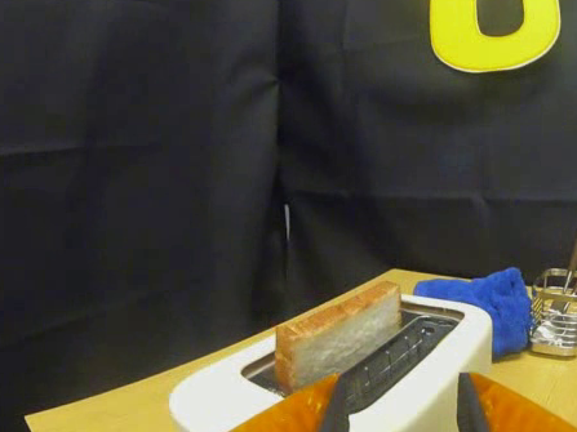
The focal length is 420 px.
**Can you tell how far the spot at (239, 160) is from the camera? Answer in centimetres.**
109.5 cm.

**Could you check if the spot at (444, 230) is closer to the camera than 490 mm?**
No.

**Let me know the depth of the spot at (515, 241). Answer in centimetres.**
70.3 cm.

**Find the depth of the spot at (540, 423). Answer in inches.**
3.4 in.

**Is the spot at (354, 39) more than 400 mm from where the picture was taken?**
Yes.

